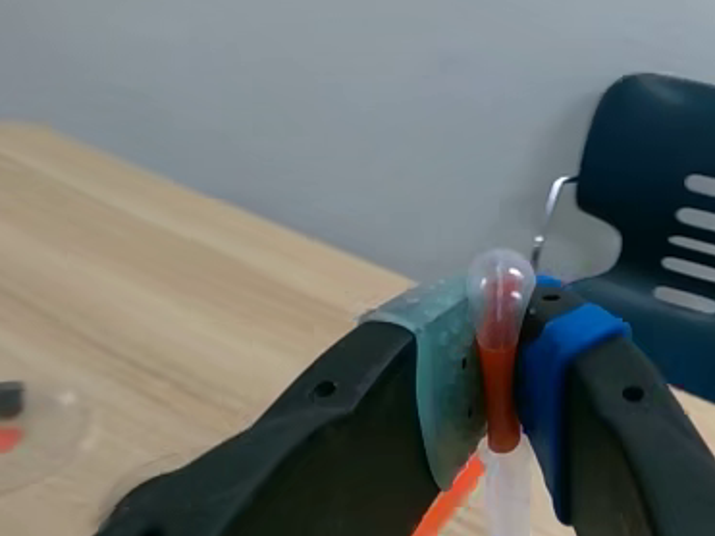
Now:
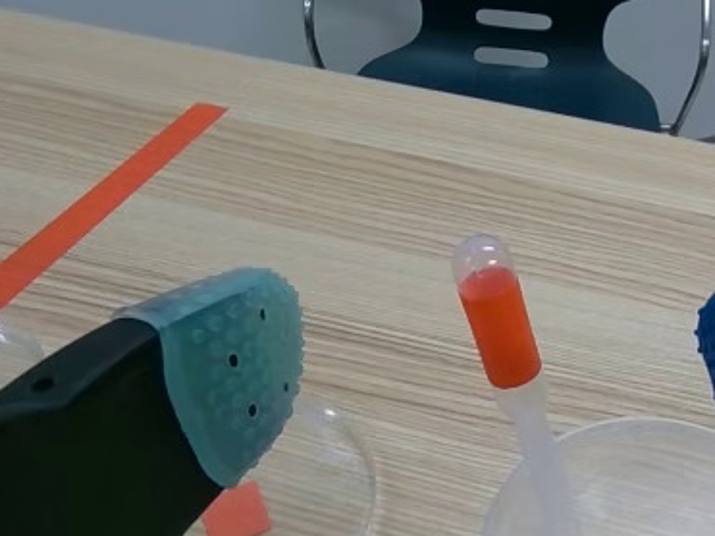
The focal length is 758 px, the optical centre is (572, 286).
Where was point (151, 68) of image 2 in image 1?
hidden
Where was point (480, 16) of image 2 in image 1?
[666, 262]
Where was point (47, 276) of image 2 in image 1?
[444, 517]
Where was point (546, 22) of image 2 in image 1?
out of view
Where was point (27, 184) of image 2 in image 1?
hidden
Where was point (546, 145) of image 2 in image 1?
out of view
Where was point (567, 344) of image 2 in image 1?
out of view
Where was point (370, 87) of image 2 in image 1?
hidden
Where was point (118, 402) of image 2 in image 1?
on the gripper
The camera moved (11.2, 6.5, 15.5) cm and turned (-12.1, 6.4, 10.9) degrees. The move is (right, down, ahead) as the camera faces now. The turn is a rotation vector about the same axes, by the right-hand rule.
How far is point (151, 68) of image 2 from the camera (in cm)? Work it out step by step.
In image 1: hidden, so can't triangulate
Estimated depth ~ 44.9 cm
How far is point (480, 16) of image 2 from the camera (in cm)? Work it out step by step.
In image 1: (666, 262)
Lens distortion: small
Without the rotation = (666, 262) rotated by (12.1, -6.4, -10.9) degrees = (561, 90)
Parallax in x = 561 - 480 = 81 px
Pixels from centre = 561 - 572 = -11 px
Depth = (focal length * move right - pixels from centre * move ahead) / parallax = (758 * 11.2 - (-11) * 15.5) / 81 = (8489.6 - (-170.5)) / 81 = 8660.1 / 81 = 106.9 cm
